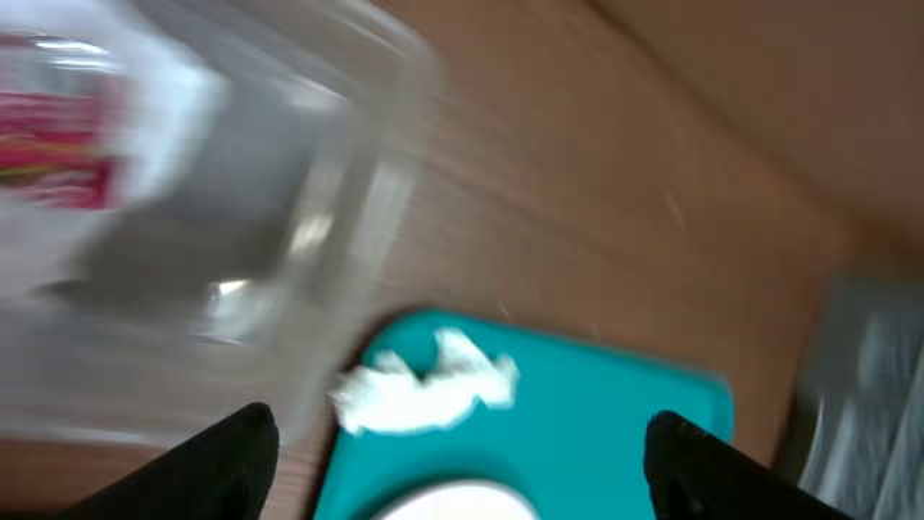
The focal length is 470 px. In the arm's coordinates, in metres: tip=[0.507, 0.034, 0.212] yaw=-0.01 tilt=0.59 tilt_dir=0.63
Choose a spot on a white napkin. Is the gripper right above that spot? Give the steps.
White napkin: at (386, 403)
Going straight down, the gripper lands at: (295, 278)
Gap right in the picture ≈ 0.047 m
Gap up in the picture ≈ -0.078 m
Picture right, in the arm's axes = (cos(yaw), sin(yaw)) = (cos(-0.01), sin(-0.01)) = (1.000, -0.010)
Picture up, in the arm's axes = (-sin(yaw), cos(yaw)) = (0.010, 1.000)
Move = gap right × picture right + gap up × picture up = 0.047 × (1.000, -0.010) + (-0.078) × (0.010, 1.000) = (0.046, -0.078) m
New position = tip + move = (0.507, 0.034) + (0.046, -0.078) = (0.553, -0.044) m
Length of the move = √(0.046² + (-0.078)²) = 0.091 m
Lined up (within 0.02 m)? 0.091 ≥ 0.02, so no
